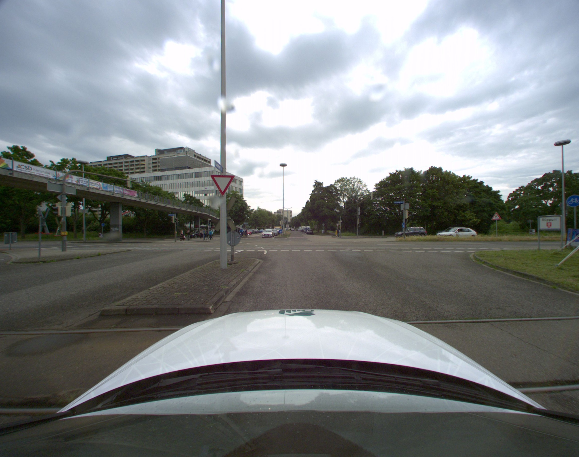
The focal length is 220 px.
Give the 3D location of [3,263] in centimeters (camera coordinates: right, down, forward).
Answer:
(-1252, 153, 934)

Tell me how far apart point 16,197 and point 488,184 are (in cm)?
8203

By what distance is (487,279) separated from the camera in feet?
19.4

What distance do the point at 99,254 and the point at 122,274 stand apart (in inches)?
266

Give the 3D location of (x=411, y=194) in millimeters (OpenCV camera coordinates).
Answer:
(23114, -6232, 42339)

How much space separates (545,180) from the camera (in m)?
44.1

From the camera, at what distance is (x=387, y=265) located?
7950 mm

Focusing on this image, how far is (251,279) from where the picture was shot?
631 centimetres

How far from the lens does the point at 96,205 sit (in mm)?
40120

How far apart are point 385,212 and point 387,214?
4.14 feet

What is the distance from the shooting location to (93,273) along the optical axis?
23.6 feet

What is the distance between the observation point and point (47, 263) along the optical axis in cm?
941

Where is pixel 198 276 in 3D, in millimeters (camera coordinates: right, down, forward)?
(-2763, 1428, 6316)

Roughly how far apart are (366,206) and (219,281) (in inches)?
1918

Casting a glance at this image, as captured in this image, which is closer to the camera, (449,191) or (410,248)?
(410,248)

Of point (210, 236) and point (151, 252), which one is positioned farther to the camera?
point (210, 236)

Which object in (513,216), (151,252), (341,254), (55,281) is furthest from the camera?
(513,216)

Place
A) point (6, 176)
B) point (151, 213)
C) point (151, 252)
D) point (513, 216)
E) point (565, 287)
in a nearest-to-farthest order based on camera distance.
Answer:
point (565, 287) < point (151, 252) < point (6, 176) < point (151, 213) < point (513, 216)

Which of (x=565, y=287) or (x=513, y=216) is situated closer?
(x=565, y=287)

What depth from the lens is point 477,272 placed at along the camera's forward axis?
22.2ft

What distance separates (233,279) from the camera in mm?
5921

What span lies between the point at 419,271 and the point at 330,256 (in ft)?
13.1

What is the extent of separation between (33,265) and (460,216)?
5359 cm
